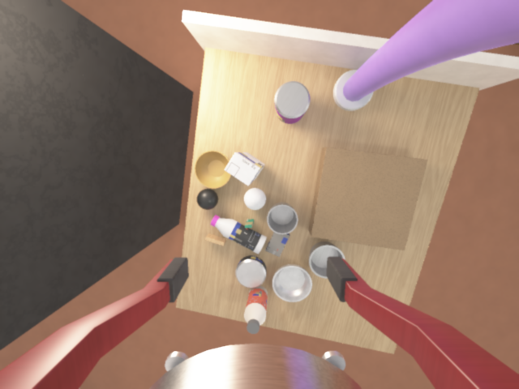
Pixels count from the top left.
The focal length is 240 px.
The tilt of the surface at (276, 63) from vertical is 90°.
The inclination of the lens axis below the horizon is 79°.
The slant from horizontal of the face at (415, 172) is 0°.
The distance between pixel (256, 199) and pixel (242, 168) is 0.142 m.
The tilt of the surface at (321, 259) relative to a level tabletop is 0°.
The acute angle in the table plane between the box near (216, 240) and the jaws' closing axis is 17°.
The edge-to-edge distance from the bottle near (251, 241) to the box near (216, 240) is 0.017 m.
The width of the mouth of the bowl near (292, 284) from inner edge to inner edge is 0.099 m.
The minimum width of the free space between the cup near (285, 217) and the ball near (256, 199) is 0.019 m.
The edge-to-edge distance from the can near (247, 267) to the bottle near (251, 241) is 0.021 m.
